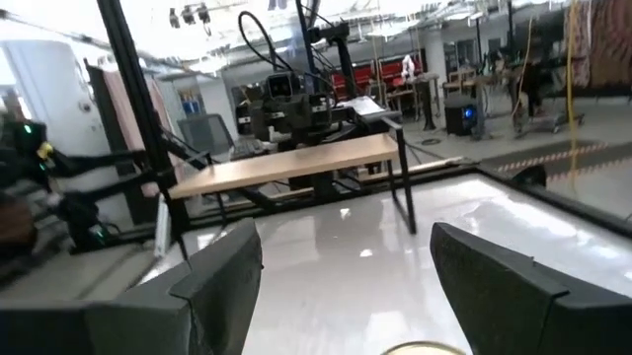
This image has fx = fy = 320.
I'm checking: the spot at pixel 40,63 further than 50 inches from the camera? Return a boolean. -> True
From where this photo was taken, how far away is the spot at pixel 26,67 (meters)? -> About 2.457 meters
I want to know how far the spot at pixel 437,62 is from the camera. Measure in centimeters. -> About 397.8 centimeters
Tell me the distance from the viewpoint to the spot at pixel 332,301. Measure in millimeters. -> About 398 millimeters
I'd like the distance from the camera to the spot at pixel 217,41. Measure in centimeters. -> About 357.2 centimeters
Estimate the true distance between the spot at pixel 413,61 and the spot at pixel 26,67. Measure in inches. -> About 149.5 inches
